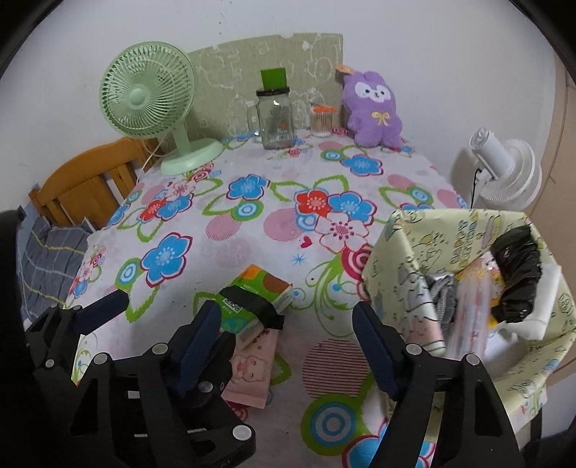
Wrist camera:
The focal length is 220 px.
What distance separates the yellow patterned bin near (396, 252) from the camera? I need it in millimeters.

Its depth is about 133 millimeters.

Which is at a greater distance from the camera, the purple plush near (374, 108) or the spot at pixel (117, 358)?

That's the purple plush near (374, 108).

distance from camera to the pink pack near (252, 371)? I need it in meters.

Approximately 0.163 meters.

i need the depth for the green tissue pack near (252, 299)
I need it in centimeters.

It's 19.0 centimeters away.

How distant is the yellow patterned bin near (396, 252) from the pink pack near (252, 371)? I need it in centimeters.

Best guess: 14.5 centimeters.

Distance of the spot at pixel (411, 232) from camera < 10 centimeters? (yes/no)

No

